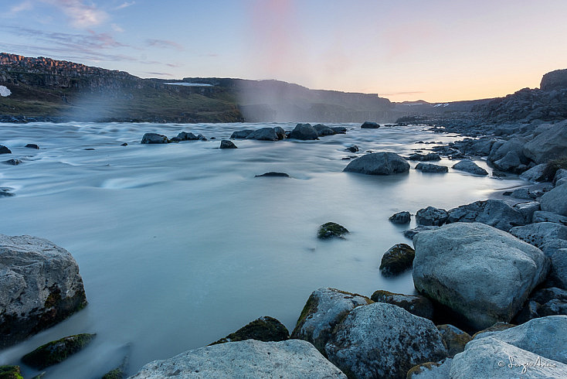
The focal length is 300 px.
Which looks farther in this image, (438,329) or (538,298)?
(538,298)

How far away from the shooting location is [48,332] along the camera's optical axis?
2564 millimetres

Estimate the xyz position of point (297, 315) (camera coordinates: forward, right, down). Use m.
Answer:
(2.92, 0.14, 1.21)

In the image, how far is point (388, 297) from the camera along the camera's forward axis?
2750 mm

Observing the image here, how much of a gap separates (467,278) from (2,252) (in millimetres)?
3821

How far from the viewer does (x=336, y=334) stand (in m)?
2.14

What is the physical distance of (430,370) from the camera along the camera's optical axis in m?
1.71

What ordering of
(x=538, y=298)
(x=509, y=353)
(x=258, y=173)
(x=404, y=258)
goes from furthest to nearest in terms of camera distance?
(x=258, y=173) > (x=404, y=258) > (x=538, y=298) > (x=509, y=353)

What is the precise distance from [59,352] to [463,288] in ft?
10.7

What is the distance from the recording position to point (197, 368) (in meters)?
1.61

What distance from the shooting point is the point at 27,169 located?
33.5 feet

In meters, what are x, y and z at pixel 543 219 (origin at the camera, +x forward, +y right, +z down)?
(4.10, 3.51, 0.40)

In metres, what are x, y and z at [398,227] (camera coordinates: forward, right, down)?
(5.05, 1.92, 0.62)

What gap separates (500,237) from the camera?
293 centimetres

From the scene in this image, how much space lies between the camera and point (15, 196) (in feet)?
22.7

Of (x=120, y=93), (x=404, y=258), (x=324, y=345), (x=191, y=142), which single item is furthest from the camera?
(x=120, y=93)

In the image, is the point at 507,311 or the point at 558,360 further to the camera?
the point at 507,311

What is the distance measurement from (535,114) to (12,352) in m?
36.0

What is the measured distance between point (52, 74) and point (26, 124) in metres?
47.1

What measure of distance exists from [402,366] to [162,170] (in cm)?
1012

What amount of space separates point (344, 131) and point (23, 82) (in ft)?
196

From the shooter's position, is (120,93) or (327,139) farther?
(120,93)

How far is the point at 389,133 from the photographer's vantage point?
29.8 m
